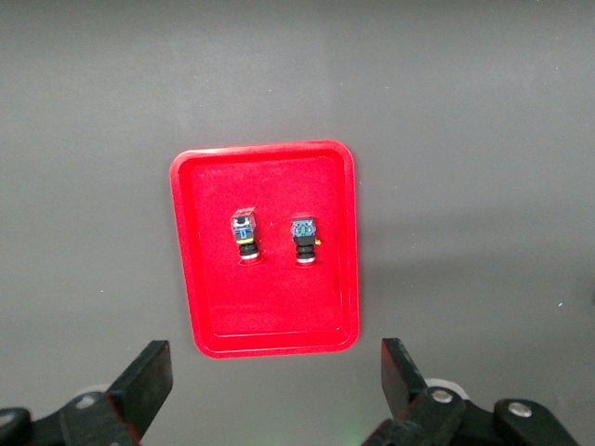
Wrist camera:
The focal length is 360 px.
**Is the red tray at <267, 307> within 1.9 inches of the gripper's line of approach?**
nope

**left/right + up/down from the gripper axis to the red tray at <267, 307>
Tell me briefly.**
You'd move 1.8 inches left and 4.2 inches down.

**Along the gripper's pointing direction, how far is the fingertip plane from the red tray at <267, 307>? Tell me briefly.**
Looks like 16.4 inches.

